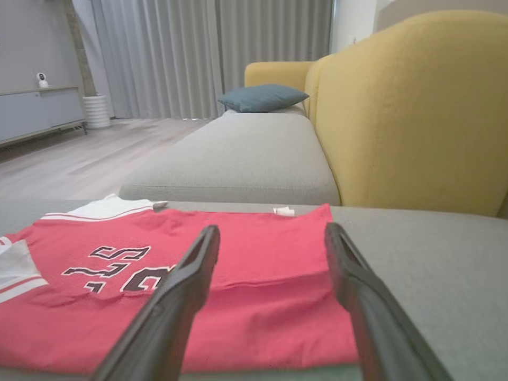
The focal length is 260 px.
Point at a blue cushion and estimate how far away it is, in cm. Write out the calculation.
Location: (264, 98)
Edge pixels: (220, 98), (306, 98)
Size in the image = 306 - 220 = 86 px
True size ≈ 58.8 cm
Depth = focal length * true size / size in the image = 260 * 58.8 / 86 = 177.8 cm
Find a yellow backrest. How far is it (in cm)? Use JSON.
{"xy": [431, 89], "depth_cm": 43.1}
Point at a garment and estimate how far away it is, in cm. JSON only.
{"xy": [55, 284], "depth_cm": 25.5}
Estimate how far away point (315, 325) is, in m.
0.200
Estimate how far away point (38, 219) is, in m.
0.397
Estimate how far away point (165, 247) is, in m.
0.309
